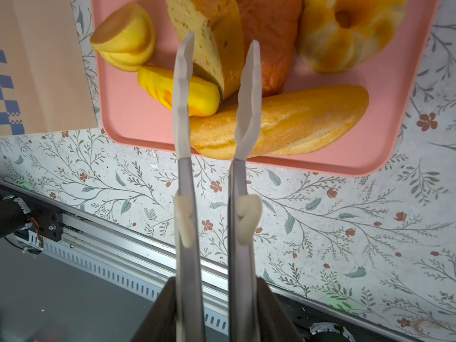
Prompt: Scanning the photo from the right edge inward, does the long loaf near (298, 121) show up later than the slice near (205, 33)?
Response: no

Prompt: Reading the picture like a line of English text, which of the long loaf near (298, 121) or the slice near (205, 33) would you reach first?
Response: the slice

